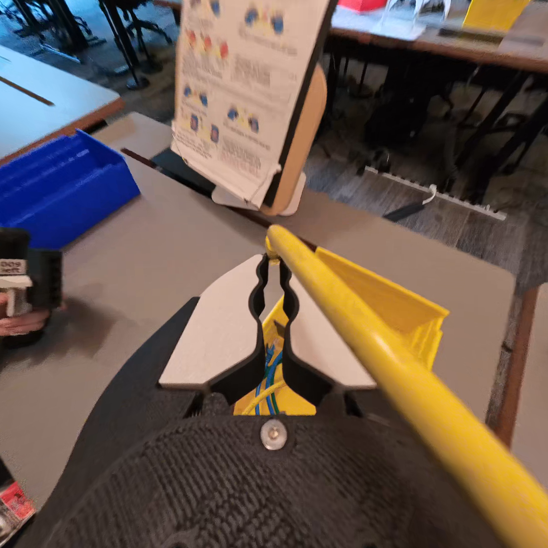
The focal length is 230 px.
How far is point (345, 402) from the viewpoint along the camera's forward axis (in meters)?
0.061

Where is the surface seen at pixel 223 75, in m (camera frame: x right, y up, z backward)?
(-0.088, 0.344, -0.398)

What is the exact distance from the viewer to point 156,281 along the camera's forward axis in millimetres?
484

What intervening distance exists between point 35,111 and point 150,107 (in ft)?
6.157

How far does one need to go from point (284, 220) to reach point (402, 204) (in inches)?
50.57

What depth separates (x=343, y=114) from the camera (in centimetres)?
203.5

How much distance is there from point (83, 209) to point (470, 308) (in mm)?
837

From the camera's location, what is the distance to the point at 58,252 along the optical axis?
32.7 cm

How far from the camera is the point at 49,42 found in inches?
122.15

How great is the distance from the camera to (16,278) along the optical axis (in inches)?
12.65

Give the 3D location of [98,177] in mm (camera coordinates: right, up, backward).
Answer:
(-389, 213, -509)

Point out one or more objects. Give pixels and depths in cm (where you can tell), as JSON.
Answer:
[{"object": "blue bin", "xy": [59, 186], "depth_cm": 61.9}, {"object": "yellow bin", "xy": [385, 299], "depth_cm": 37.8}, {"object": "instruction sheet", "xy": [246, 98], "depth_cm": 38.8}, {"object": "grey table", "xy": [148, 267], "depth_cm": 50.4}, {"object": "yellow ethernet cord", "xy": [370, 341]}]

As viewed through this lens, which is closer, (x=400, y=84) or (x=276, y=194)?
(x=276, y=194)

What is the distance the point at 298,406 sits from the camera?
1.189ft

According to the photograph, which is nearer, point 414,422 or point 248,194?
point 414,422

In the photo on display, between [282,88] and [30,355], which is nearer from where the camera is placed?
[282,88]

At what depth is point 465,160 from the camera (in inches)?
59.70

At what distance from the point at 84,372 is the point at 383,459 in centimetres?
51.7
